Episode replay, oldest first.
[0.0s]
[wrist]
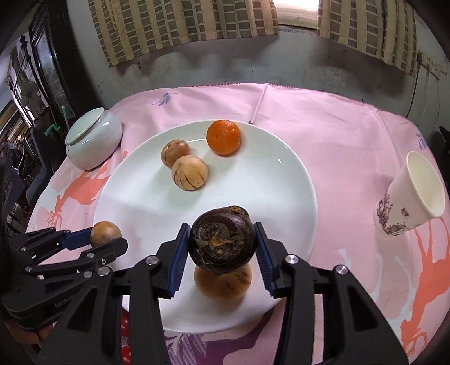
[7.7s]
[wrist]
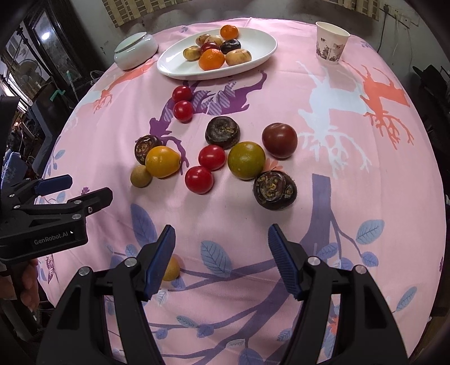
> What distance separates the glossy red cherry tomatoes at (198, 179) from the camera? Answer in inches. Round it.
7 inches
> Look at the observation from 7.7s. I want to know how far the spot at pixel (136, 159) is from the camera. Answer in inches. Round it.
9 inches
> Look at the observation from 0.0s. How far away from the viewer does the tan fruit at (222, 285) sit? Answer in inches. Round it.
4 inches
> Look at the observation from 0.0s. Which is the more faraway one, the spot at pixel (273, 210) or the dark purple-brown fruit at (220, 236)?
The spot at pixel (273, 210)
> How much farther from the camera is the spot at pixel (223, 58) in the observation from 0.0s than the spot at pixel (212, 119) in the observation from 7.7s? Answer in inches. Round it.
18 inches
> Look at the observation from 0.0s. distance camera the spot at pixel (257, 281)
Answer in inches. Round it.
5 inches
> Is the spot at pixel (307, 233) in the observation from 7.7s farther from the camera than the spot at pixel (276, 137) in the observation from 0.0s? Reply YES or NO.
NO
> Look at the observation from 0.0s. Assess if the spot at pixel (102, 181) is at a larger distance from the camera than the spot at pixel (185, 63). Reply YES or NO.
NO
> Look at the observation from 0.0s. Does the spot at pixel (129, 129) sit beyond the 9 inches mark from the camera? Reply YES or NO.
YES
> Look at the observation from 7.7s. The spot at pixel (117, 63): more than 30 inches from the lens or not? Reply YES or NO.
NO
